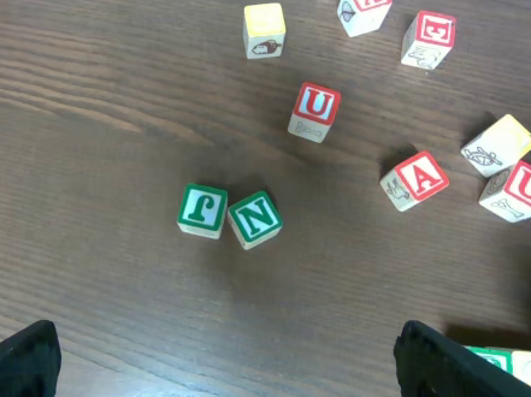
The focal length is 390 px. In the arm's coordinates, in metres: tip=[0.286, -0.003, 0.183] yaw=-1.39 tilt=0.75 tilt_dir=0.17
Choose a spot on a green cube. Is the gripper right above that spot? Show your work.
Green cube: at (252, 213)
Spot straight below the gripper: (219, 332)
Offset right in the picture ≈ 0.021 m
Offset up in the picture ≈ 0.078 m
Picture right, in the arm's axes = (cos(yaw), sin(yaw)) = (cos(-1.39), sin(-1.39)) = (0.180, -0.984)
Picture up, in the arm's axes = (-sin(yaw), cos(yaw)) = (0.984, 0.180)
Move = offset right · picture right + offset up · picture up = 0.021 · (0.180, -0.984) + 0.078 · (0.984, 0.180) = (0.081, -0.007) m
Target = tip + move = (0.286, -0.003) + (0.081, -0.007) = (0.367, -0.010) m
Length of the move = √(0.081² + (-0.007)²) = 0.081 m
Lined up (within 0.02 m)? 0.081 ≥ 0.02, so no
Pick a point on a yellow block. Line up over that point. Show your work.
Yellow block: at (265, 23)
Spot straight below the gripper: (219, 332)
Offset right in the picture ≈ 0.033 m
Offset up in the picture ≈ 0.236 m
Picture right, in the arm's axes = (cos(yaw), sin(yaw)) = (cos(-1.39), sin(-1.39)) = (0.180, -0.984)
Picture up, in the arm's axes = (-sin(yaw), cos(yaw)) = (0.984, 0.180)
Move = offset right · picture right + offset up · picture up = 0.033 · (0.180, -0.984) + 0.236 · (0.984, 0.180) = (0.238, 0.010) m
Target = tip + move = (0.286, -0.003) + (0.238, 0.010) = (0.524, 0.007) m
Length of the move = √(0.238² + 0.010²) = 0.238 m
Lined up to begin with (within 0.02 m)? 0.238 ≥ 0.02, so no
